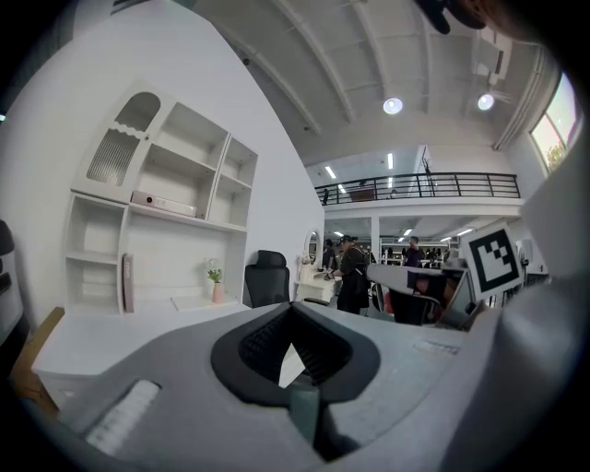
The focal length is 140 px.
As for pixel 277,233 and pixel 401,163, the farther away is pixel 401,163.
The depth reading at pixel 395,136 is 12.7 ft.
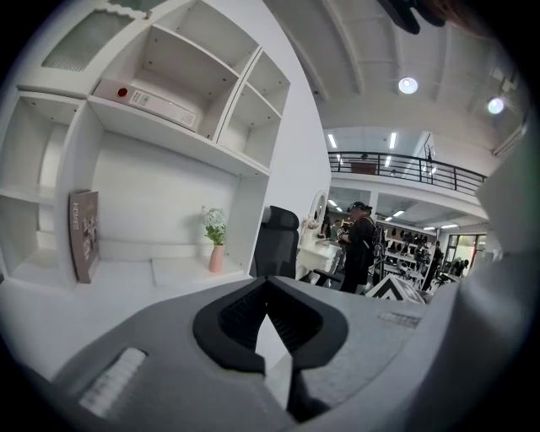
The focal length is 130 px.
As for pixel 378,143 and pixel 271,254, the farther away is pixel 378,143.
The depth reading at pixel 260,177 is 2.1 ft.
